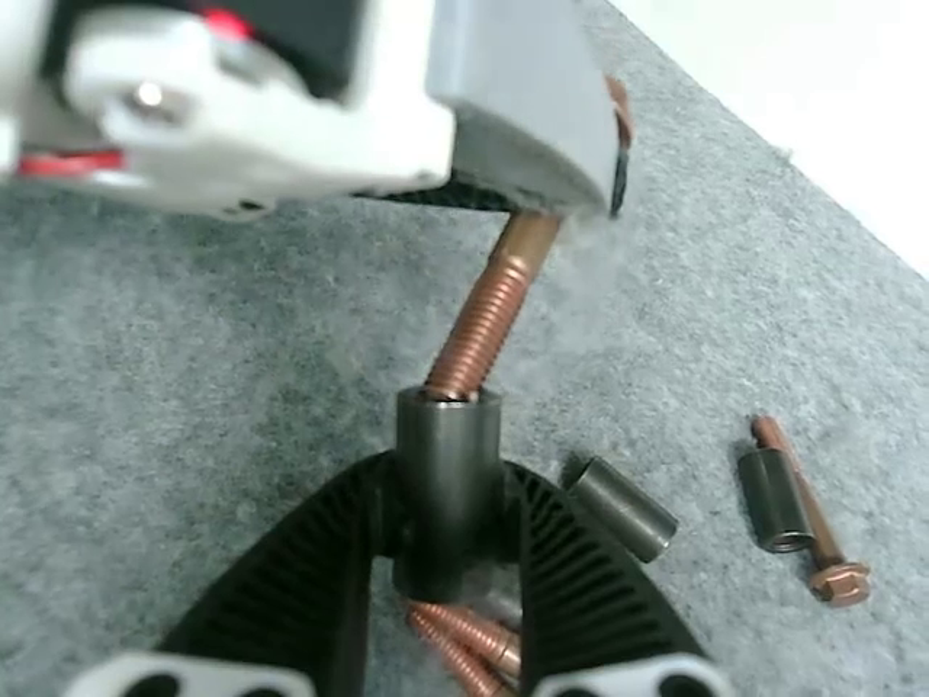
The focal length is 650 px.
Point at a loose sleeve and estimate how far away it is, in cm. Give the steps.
Pixel: (623, 507)
Endpoints: (571, 460), (665, 546)
Size in pixels = √((665 - 571)² + (546 - 460)²) = 127 px
Actual size ≈ 4.0 cm
Distance from the camera = focal length · actual size / size in pixels = 650 · 4.0 / 127 = 20.5 cm
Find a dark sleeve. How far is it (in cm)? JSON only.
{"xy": [450, 430], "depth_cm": 11.2}
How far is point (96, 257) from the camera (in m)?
0.208
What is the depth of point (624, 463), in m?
0.229
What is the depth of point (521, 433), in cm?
22.1
